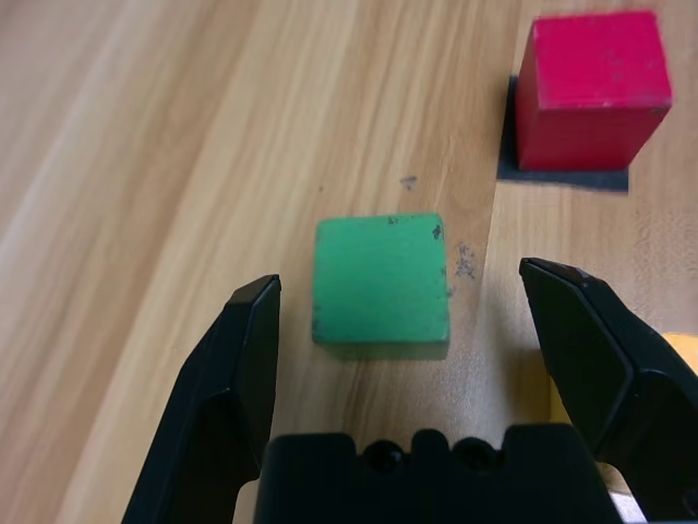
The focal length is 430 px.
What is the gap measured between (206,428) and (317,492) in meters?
0.028

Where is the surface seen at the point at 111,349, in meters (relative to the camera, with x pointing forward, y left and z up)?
(0.180, 0.099, -0.036)

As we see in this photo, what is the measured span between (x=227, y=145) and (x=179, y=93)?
47 millimetres

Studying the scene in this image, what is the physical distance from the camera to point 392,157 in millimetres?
189

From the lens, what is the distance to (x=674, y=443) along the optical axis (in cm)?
7.1

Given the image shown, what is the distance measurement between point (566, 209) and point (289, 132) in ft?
0.410

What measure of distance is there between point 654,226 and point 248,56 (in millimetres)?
202

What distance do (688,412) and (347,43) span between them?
0.207 m

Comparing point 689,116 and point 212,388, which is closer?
point 212,388

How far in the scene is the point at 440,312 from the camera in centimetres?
12.4

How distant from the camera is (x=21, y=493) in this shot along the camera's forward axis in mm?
164

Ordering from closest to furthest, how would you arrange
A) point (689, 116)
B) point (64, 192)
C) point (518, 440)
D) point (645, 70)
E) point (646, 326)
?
point (518, 440) < point (646, 326) < point (645, 70) < point (689, 116) < point (64, 192)

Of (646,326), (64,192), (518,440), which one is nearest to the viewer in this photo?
(518,440)

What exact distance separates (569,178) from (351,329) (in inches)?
4.39

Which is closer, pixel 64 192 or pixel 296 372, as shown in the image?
pixel 296 372

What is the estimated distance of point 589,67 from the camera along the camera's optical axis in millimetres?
145

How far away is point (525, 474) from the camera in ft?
0.186

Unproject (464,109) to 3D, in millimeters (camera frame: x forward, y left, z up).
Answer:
(191, -52, 69)

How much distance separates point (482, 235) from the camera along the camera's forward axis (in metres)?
0.170

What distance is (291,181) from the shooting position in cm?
19.3

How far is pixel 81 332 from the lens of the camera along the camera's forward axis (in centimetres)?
18.5

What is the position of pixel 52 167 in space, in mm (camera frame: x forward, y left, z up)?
(221, 152, 50)

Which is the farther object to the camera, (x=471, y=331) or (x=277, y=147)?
(x=277, y=147)
